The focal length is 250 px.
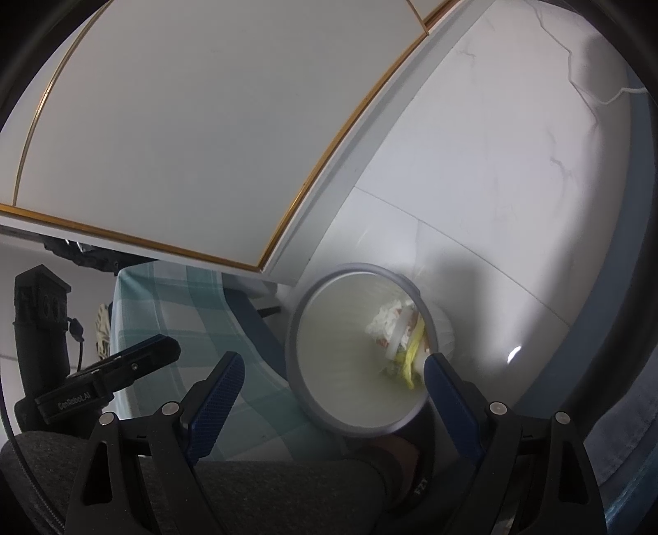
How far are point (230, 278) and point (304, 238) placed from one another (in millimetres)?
192

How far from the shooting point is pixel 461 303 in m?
0.40

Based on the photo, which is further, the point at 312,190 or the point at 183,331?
the point at 312,190

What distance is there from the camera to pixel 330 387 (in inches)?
13.16

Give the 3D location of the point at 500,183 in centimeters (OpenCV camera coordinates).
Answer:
(30.8, -18.9, 37.2)

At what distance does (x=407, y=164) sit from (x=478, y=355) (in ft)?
1.35

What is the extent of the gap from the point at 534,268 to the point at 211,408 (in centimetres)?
46.0

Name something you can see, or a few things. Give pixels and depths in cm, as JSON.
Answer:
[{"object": "bin", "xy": [306, 395], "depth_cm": 30.3}, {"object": "wrapper", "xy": [411, 354], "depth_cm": 34.1}]

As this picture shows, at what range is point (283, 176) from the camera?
446mm

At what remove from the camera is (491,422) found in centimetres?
6.2

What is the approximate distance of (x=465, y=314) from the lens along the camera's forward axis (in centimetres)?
39.6

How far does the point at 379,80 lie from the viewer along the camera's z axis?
41.3cm

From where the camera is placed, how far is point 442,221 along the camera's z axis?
1.446 ft

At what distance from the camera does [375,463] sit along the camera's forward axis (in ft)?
0.78

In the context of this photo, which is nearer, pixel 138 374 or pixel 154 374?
pixel 138 374

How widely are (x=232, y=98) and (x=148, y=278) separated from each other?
0.34m

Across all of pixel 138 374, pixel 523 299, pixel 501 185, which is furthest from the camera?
pixel 501 185

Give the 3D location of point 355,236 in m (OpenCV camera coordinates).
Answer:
(0.043, -0.106, 0.554)
